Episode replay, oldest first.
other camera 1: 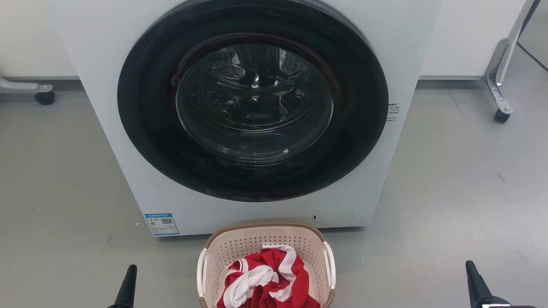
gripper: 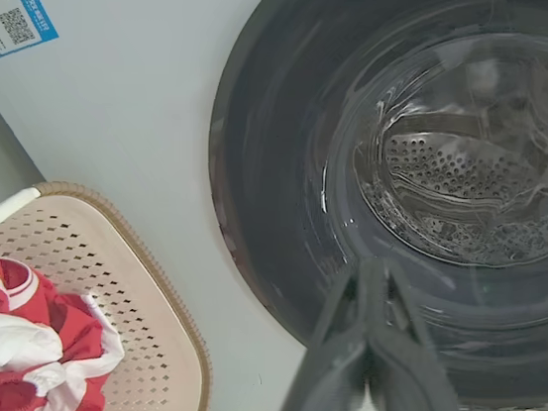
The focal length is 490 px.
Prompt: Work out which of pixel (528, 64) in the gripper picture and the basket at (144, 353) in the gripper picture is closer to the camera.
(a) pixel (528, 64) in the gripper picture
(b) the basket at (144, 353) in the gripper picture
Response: a

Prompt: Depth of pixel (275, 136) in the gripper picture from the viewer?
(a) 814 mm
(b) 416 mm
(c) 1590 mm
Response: b

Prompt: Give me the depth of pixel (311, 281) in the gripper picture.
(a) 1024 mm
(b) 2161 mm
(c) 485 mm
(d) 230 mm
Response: c

